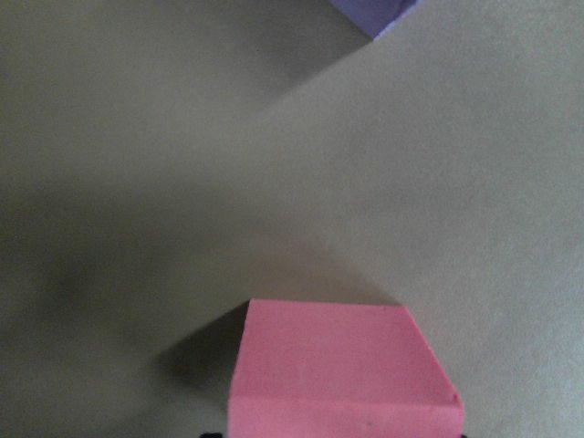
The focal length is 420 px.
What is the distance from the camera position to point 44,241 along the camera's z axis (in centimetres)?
16.2

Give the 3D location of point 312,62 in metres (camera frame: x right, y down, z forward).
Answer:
(0.007, -0.054, 0.148)

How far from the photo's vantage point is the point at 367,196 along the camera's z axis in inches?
6.22

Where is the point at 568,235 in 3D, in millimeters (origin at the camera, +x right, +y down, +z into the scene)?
(105, 7, 161)

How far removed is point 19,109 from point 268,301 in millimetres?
115

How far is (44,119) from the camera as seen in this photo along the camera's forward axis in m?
0.152

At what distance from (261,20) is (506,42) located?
0.085m

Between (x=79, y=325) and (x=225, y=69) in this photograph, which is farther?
(x=79, y=325)

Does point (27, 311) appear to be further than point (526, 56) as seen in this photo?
Yes

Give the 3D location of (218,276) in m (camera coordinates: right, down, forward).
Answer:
(-0.029, 0.023, 0.165)

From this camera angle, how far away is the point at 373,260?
0.163 meters

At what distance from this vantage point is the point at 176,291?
6.55 inches

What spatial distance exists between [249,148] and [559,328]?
14.3 cm

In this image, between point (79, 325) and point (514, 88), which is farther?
point (79, 325)

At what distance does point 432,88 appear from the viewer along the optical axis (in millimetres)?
149

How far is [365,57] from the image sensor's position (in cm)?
14.7

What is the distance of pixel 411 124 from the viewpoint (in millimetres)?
152

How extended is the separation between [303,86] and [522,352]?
0.138 metres

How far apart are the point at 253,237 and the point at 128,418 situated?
97mm

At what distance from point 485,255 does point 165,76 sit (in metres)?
0.136

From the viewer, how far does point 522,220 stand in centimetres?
16.0
